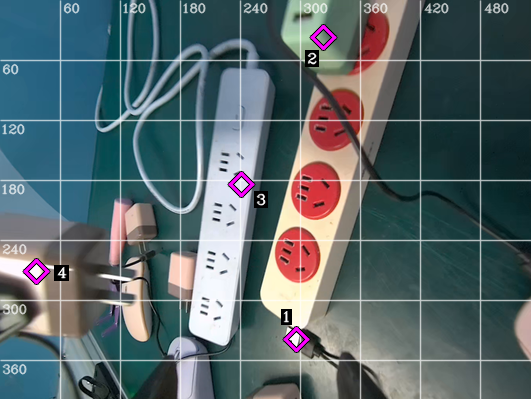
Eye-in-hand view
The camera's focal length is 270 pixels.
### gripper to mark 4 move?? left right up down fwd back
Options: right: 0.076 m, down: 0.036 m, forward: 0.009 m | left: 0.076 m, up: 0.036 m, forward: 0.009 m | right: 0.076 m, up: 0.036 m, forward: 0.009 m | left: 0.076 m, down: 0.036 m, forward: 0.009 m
left: 0.076 m, up: 0.036 m, forward: 0.009 m

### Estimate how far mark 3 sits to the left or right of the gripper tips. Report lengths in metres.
left: 0.015 m

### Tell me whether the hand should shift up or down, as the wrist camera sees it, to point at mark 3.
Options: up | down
up

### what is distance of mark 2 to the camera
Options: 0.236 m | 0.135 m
0.135 m

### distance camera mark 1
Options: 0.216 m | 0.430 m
0.216 m

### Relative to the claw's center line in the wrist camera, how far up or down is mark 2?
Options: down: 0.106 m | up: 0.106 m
up: 0.106 m

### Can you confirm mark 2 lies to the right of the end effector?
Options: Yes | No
Yes

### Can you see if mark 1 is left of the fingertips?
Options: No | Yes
No

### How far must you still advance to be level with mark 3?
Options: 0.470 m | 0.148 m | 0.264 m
0.148 m

